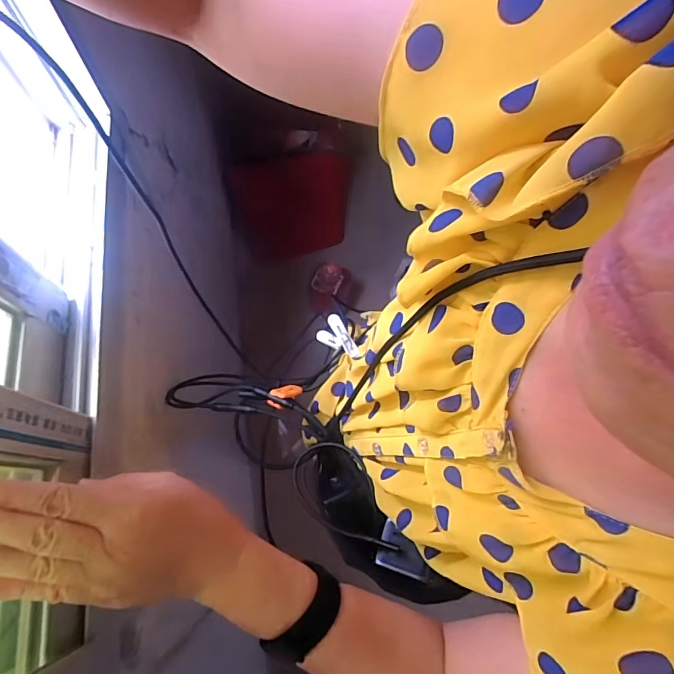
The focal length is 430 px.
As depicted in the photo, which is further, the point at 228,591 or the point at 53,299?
the point at 53,299

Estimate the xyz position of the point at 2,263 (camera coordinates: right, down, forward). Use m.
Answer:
(-0.271, -0.059, 0.347)

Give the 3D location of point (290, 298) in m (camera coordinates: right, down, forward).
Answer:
(-0.151, -0.125, 1.383)

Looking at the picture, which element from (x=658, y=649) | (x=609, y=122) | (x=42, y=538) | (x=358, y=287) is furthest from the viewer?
(x=358, y=287)

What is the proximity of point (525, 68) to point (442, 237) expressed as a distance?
80 millimetres

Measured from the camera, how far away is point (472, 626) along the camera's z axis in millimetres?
348

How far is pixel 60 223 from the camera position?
1.681ft

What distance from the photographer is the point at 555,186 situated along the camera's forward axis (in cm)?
17.1

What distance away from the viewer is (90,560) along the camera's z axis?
10.32 inches

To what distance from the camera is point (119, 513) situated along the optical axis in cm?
27.6

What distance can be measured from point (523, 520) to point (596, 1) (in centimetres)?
25.1

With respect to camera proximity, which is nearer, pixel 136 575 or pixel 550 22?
pixel 550 22

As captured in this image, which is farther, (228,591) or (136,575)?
(228,591)

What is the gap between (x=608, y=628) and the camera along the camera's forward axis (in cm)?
20.4

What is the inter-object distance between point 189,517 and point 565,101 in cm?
32.0

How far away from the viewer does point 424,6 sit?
197mm

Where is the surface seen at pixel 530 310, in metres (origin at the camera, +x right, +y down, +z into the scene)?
(0.099, -0.013, 0.220)

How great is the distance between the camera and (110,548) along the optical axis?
267 mm

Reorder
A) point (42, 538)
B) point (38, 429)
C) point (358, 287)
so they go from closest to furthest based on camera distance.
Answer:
point (42, 538)
point (38, 429)
point (358, 287)

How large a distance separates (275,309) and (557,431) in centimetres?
121.0

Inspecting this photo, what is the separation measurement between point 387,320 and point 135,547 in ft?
0.800

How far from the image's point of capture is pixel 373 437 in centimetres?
40.6

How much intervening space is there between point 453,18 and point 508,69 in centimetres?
3.5
